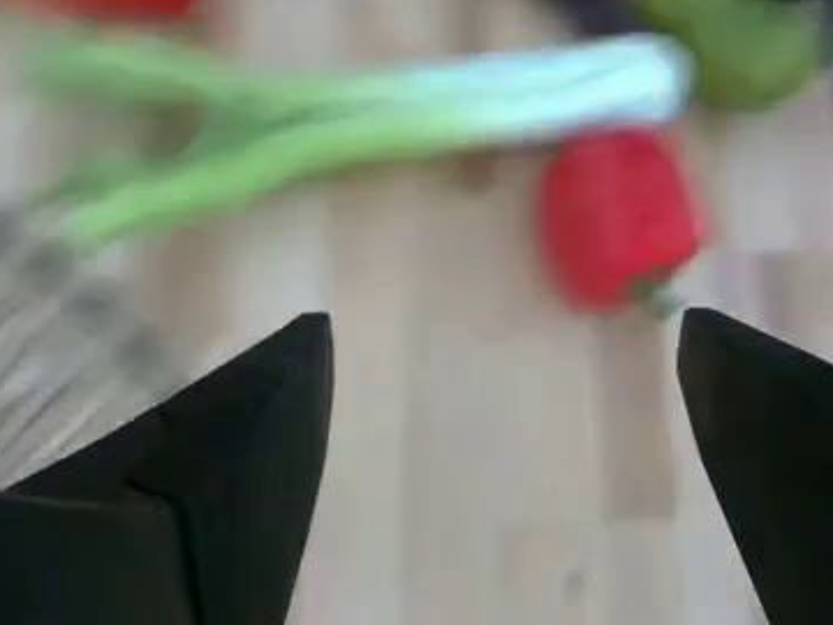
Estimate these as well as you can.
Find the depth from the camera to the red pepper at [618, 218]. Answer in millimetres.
327

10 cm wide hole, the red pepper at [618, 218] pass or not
Yep.

